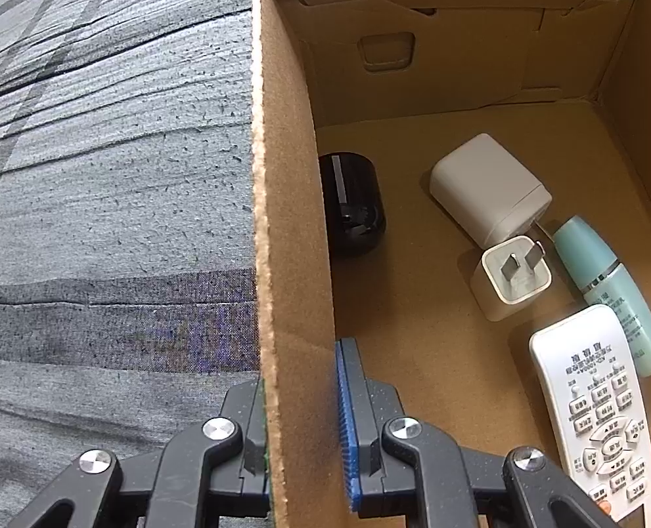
dist the cardboard box located at (288, 200) to point (617, 115) (cm): 23.9
point (215, 399) vs the cardboard box located at (288, 200) farther: point (215, 399)
point (285, 116) depth estimate (cm): 11.6
point (215, 399) to point (285, 116) dist (cm): 12.9
camera range to point (617, 115) (cm): 20.2
point (230, 323) distance from lens (cm): 19.1
sensor-to-point (139, 330) distance (cm): 19.3
